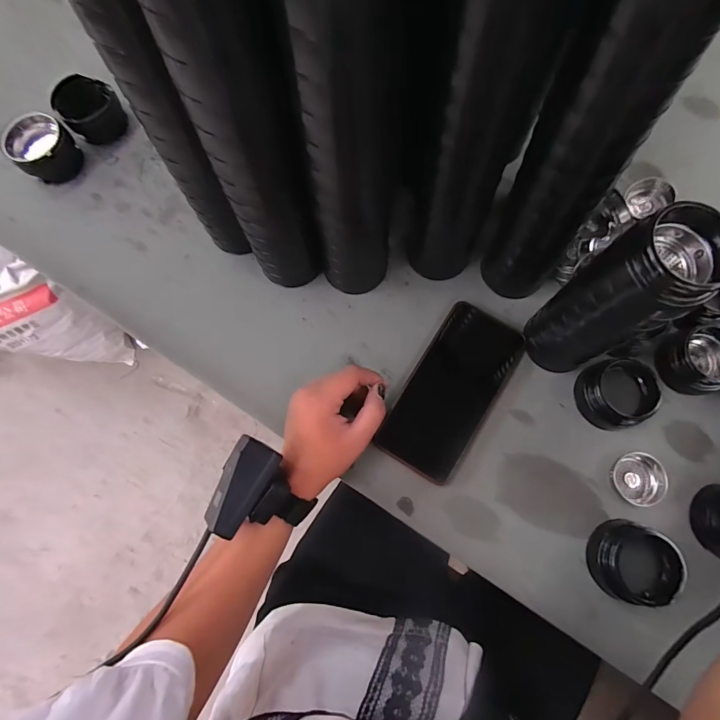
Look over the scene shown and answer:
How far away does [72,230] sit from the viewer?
1.398 feet

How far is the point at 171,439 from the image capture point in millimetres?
1050

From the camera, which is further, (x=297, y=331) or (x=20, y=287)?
(x=20, y=287)

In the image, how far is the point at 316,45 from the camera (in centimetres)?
19.6

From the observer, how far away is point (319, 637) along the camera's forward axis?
0.328 m

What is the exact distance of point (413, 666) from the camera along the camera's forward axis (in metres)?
0.297

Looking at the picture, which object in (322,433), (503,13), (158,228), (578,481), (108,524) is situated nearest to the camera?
(503,13)

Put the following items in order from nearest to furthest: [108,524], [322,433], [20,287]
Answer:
1. [322,433]
2. [20,287]
3. [108,524]

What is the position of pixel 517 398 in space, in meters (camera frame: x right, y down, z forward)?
(0.152, 0.039, 0.359)

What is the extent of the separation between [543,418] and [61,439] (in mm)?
1229

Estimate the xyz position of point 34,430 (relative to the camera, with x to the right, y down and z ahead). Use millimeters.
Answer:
(-893, 202, 1097)

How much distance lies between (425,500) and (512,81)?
30.1 centimetres

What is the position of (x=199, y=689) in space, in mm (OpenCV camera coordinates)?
(-123, 256, 285)

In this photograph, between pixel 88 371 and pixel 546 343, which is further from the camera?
pixel 88 371

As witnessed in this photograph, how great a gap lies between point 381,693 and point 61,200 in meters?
0.571

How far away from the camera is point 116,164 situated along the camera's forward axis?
0.452m

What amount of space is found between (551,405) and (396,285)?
0.193 meters

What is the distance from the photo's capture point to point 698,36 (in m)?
0.182

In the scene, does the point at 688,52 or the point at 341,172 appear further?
the point at 341,172

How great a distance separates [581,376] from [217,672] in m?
0.404

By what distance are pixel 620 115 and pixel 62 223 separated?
1.649ft

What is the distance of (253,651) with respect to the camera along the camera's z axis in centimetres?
36.0

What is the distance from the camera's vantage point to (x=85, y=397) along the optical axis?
3.664 ft
